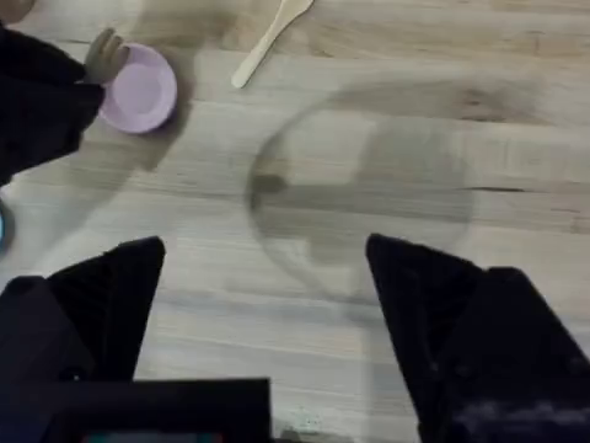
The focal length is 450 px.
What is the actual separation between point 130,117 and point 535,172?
0.366 meters

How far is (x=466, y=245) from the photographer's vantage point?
1.399 feet

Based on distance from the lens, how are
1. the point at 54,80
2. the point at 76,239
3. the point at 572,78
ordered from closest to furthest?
the point at 54,80 → the point at 572,78 → the point at 76,239

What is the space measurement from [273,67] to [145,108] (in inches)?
4.84

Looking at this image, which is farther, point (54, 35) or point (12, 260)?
point (12, 260)

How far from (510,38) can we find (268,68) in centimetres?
20.6

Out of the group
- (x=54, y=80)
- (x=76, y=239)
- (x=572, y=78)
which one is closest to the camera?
(x=54, y=80)

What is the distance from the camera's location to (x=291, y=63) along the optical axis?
1.311 ft

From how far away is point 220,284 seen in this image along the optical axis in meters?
0.440

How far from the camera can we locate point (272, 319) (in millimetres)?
446

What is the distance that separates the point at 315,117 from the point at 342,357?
234mm

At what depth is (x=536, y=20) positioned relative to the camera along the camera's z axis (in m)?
0.389

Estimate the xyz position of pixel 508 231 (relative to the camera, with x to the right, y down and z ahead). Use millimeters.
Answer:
(192, 9, 423)

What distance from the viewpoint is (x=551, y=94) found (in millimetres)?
400

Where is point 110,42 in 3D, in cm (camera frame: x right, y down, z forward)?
(-12.5, -12.1, 29.3)

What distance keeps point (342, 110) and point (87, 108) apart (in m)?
0.223

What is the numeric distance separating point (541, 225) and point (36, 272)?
48.9 cm

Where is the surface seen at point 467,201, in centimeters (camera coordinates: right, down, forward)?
(15.5, -1.8, 41.9)

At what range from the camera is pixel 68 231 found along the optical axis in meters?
0.434

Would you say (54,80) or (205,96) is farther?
(205,96)

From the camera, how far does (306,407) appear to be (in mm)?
462

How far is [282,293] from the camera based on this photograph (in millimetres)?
440
